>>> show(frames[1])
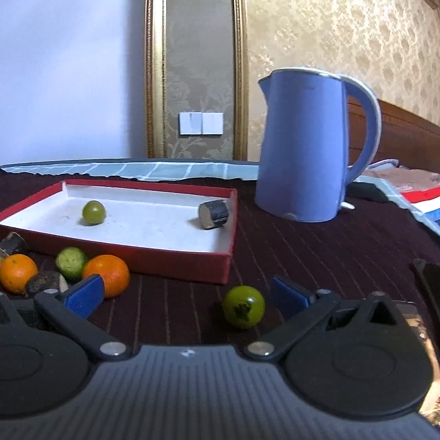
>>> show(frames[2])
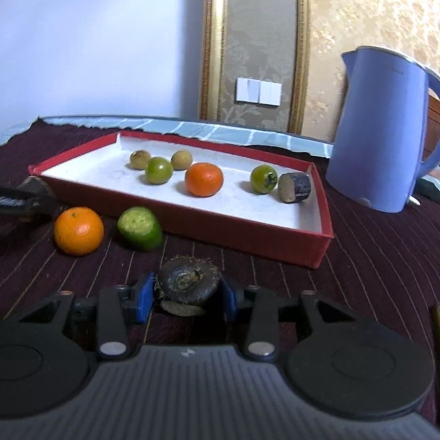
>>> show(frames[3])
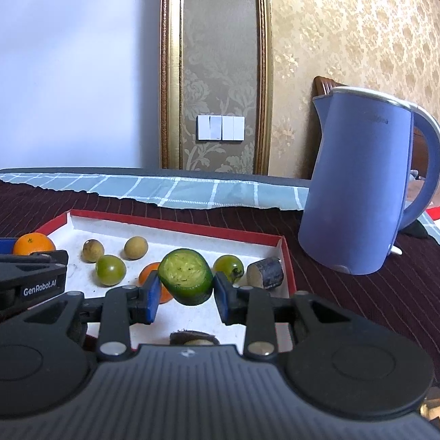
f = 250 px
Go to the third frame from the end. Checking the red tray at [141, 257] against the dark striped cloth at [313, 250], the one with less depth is the red tray.
